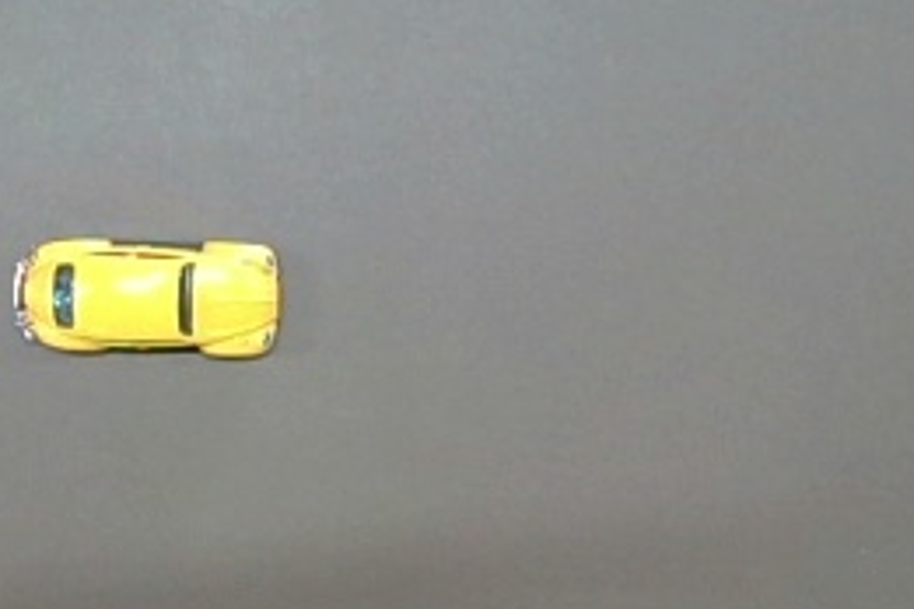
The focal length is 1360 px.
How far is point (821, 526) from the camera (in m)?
0.599
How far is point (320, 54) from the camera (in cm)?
56.5
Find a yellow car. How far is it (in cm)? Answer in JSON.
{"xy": [89, 295], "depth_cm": 55.3}
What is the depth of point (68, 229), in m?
0.574
